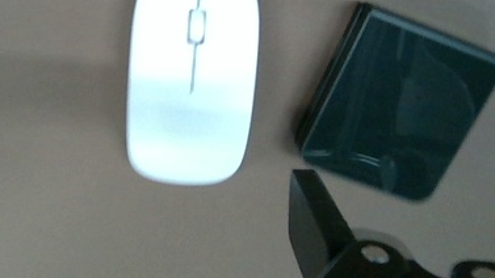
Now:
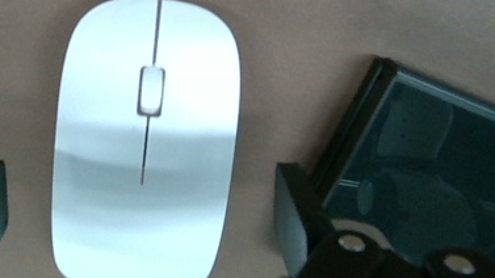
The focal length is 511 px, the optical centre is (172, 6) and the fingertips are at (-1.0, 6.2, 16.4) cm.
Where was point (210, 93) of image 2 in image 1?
[238, 27]
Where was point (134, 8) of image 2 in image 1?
out of view
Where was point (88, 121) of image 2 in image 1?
[153, 51]
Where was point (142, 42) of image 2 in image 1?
out of view
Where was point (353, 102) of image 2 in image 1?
[343, 36]
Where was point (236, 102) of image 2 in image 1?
[257, 37]
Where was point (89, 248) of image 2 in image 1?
[155, 147]
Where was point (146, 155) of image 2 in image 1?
[194, 71]
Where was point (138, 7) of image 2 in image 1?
out of view
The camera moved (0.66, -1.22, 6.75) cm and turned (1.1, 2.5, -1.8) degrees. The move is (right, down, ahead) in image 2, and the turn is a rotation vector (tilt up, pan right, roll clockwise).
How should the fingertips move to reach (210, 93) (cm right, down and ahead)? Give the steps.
Same point in image 1: (238, 27)
Lens distortion: small
Without the rotation = (238, 27) rotated by (-1.1, -2.5, 1.8) degrees = (215, 38)
Parallax in y = 38 - 93 = -55 px
Pixels from centre = 38 - 6 = 32 px
Depth = (focal length * move down - pixels from centre * move ahead) / parallax = (511 * (-1.22) - 32 * 6.75) / (-55) = (-623.42 - 216) / (-55) = -839.42 / (-55) = 15.3 cm
Right of the camera = (x - centre x) * depth / focal length = (210 - 172) * 15.3 / 511 = 1.1 cm
Down from the camera = (y - centre y) * depth / focal length = (93 - 6) * 15.3 / 511 = 2.6 cm
Offset = (right, down, depth) - fingertips = (1.1, 2.6, 15.3) - (-1.0, 6.2, 16.4) = (2.1, -3.6, -1.1) cm
If I closed now, would that point be between the fingertips? no
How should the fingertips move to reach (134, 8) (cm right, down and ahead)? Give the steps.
Same point in image 1: out of view, so can't triangulate
Estimated depth ≈ 15.3 cm
Right of the camera = (x - centre x) * depth / focal length = (134 - 172) * 15.3 / 511 = -1.1 cm
Down from the camera = (y - centre y) * depth / focal length = (8 - 6) * 15.3 / 511 = 0.1 cm
Offset = (right, down, depth) - fingertips = (-1.1, 0.1, 15.3) - (-1.0, 6.2, 16.4) = (-0.1, -6.1, -1.1) cm
If I closed now, would that point be between the fingertips? no
